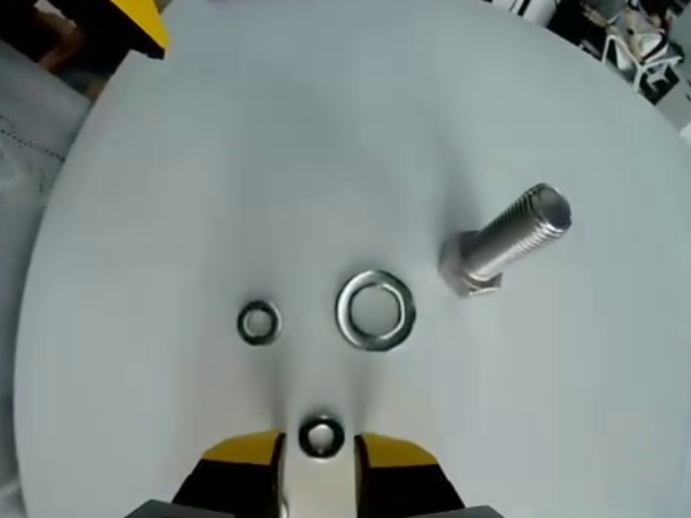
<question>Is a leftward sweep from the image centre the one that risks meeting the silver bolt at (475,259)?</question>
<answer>no</answer>
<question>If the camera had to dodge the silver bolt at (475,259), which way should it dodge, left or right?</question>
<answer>left</answer>
